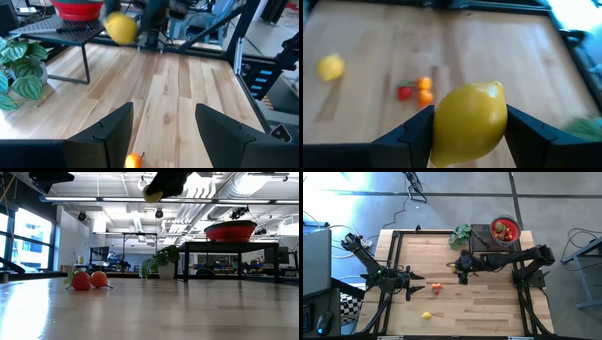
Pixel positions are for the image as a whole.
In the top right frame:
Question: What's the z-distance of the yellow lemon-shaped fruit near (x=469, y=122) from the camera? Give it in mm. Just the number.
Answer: 78

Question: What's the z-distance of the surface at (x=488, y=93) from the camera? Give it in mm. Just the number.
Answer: 85

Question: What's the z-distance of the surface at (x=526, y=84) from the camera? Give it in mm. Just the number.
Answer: 378

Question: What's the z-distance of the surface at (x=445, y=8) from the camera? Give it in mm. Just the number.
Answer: 468

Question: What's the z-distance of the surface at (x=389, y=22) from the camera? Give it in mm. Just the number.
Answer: 418

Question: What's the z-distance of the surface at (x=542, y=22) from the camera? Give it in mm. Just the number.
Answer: 505

